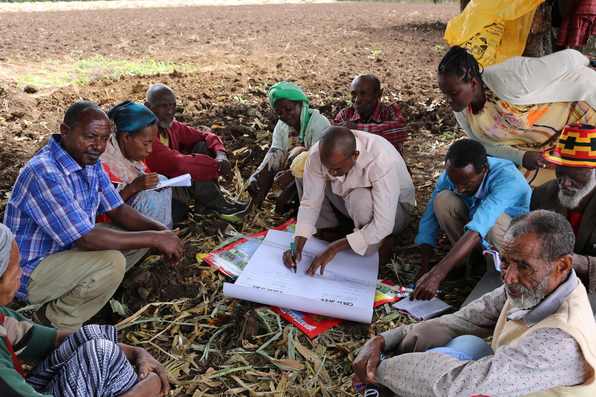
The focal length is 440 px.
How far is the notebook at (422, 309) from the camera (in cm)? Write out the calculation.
Endpoints: (392, 306), (452, 307)
Physical size ≈ 40.3 cm
Size in pixels = √((452 − 392)² + (307 − 306)²) = 60 px
Distance = focal length × physical size / size in pixels = 440 × 40.3 / 60 = 295.5 cm
